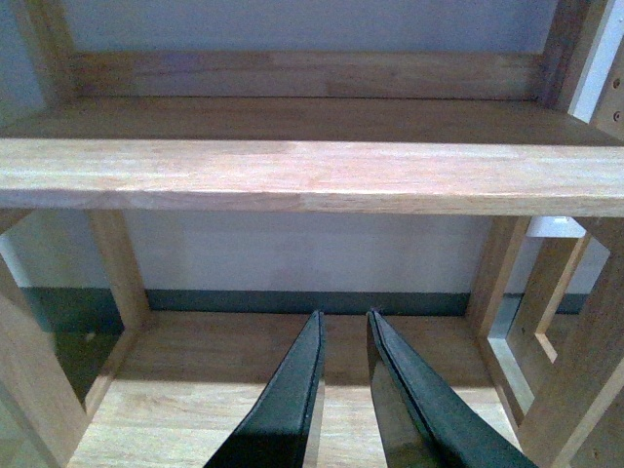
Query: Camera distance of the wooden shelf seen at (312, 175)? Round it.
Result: From the viewpoint of this photo, the wooden shelf seen at (312, 175) is 32 centimeters away.
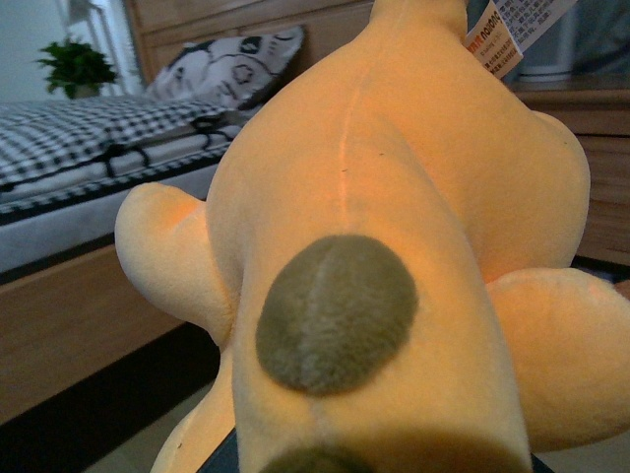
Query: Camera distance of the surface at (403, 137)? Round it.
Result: From the viewpoint of this photo, the surface at (403, 137) is 9 centimeters away.
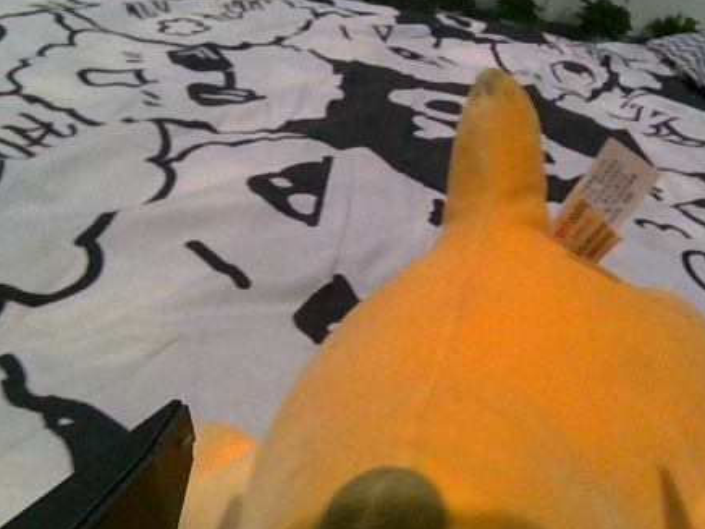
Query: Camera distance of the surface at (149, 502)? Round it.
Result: From the viewpoint of this photo, the surface at (149, 502) is 9 centimeters away.
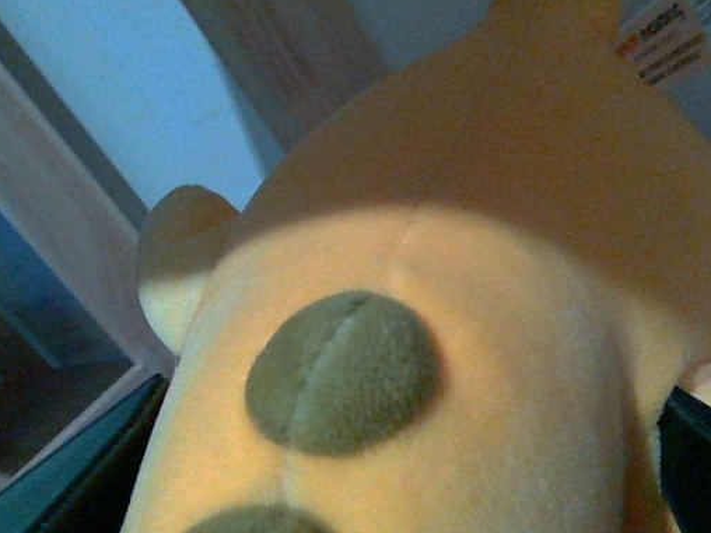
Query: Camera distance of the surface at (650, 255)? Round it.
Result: From the viewpoint of this photo, the surface at (650, 255) is 10 centimeters away.
